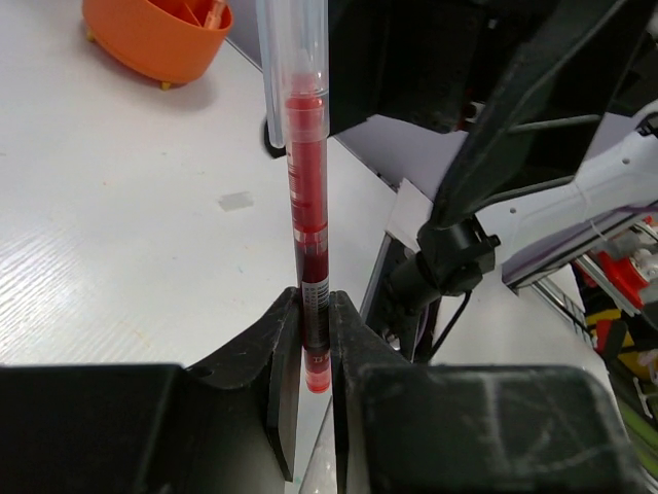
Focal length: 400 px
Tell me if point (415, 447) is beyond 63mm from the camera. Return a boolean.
False
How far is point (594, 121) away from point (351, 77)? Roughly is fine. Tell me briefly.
Just about 91mm.
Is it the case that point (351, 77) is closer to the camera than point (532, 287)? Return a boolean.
True
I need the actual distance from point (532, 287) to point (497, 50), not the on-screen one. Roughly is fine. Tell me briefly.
It comes to 811mm.
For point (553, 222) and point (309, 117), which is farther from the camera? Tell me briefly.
I'd go with point (553, 222).
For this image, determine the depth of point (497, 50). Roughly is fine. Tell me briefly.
It's about 160mm away.
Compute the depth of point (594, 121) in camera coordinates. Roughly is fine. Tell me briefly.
138mm.
